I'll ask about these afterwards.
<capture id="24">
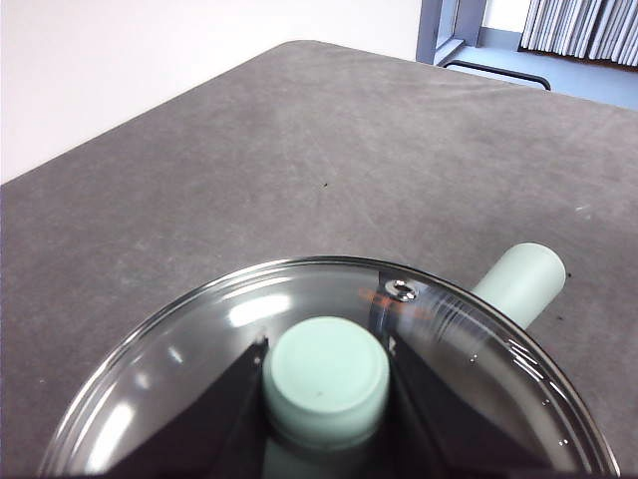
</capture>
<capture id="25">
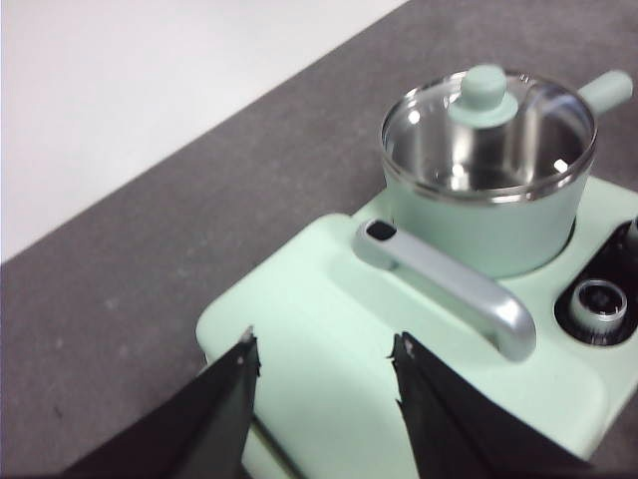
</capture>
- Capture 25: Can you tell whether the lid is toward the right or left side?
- right
